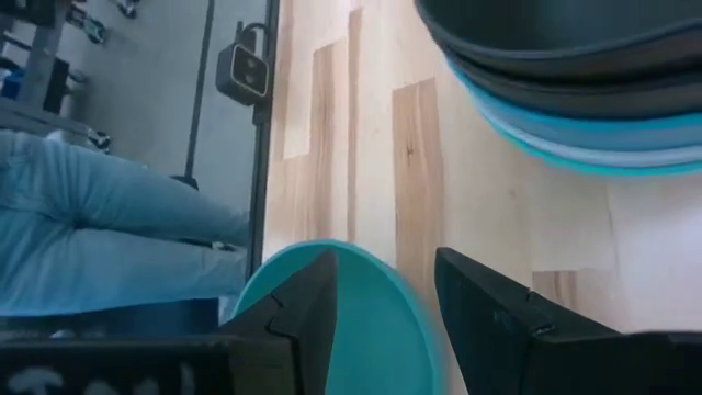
Aligning the fingers with the black bowl at pixel <659, 37>, as seen in the wrist camera, takes a vertical move of 6.2 cm up.
The gap from the gripper tips to the teal bowl at pixel <388, 360> is around 16.1 cm.
Lining my fingers up with the black bowl at pixel <659, 37> takes a sideways move of 6.0 cm to the right.
